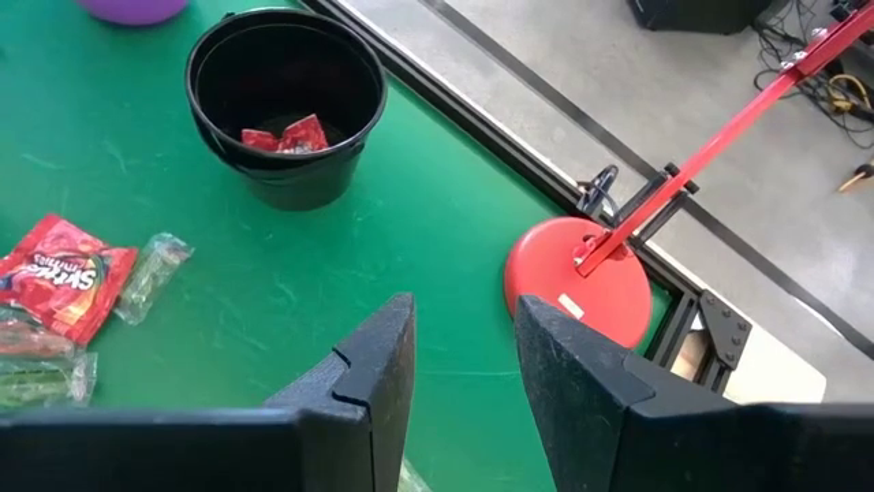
Which way does the black cup slide in the picture if it's pulled toward the red packet located at (64, 272), right or left?
left

In OpenGL-style texture coordinates with v = 0 at the bottom of the image, which has the smaller v, the red packet located at (64, 272) or the black cup?
the red packet

If only the right half of the picture were blacked out, would the black cup be mostly blacked out too?
no

